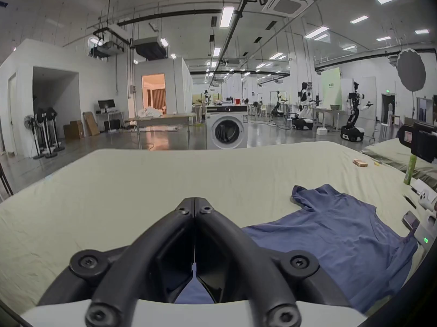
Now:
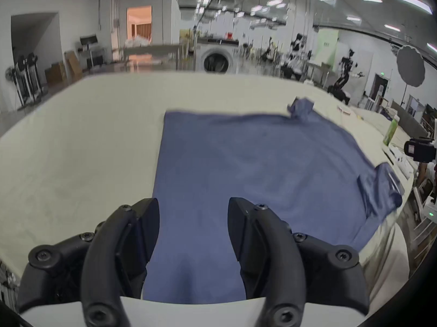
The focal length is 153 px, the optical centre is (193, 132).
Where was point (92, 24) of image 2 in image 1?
[110, 89]
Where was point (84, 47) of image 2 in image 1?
[102, 110]
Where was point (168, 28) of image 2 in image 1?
[180, 93]
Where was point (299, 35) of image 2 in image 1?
[304, 83]
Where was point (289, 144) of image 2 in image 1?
[303, 237]
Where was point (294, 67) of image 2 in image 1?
[305, 117]
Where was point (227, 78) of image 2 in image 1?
[238, 154]
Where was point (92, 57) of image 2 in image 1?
[109, 120]
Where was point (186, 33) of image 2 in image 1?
[198, 98]
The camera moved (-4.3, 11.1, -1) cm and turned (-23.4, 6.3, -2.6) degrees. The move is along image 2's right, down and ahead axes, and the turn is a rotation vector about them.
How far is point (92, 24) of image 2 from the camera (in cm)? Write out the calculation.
Same point in image 1: (110, 89)
Lens distortion: too large to triangulate
Estimated depth ≈ 423.6 cm
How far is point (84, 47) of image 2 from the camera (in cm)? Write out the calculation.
Same point in image 1: (102, 110)
Lens distortion: too large to triangulate
Estimated depth ≈ 403.9 cm
